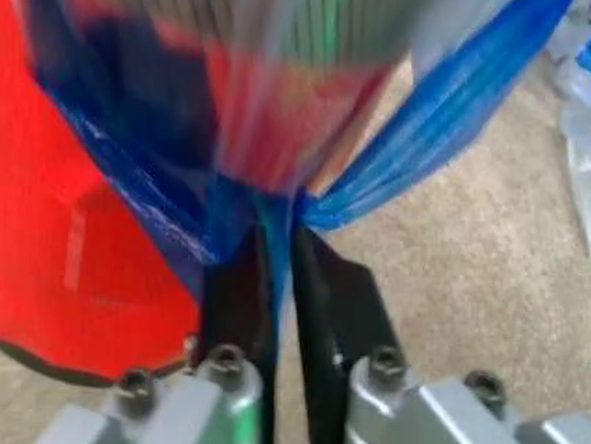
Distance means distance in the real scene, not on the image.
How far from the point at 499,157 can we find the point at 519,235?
97 mm

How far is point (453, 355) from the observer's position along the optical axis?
1.502 ft

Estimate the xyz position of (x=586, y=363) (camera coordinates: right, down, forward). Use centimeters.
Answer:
(29.6, 11.0, 49.5)

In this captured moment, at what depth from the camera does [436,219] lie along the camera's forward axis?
54.5cm

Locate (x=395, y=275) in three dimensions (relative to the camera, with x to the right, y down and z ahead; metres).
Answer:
(0.103, 0.043, 0.488)

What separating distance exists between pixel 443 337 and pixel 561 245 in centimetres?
20.7

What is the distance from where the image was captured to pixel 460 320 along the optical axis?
482 millimetres

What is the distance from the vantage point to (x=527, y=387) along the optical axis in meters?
0.462

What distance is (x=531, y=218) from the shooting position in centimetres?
58.2

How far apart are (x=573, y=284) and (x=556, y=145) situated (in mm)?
180

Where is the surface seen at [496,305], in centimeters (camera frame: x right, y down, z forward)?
(21.2, 6.7, 50.4)

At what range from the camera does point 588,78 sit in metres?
0.660

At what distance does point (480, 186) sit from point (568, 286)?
127mm

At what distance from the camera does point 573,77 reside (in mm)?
674

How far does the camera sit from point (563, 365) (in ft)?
1.595

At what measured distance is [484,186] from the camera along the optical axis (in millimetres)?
592

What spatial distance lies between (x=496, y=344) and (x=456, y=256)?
8.3 cm
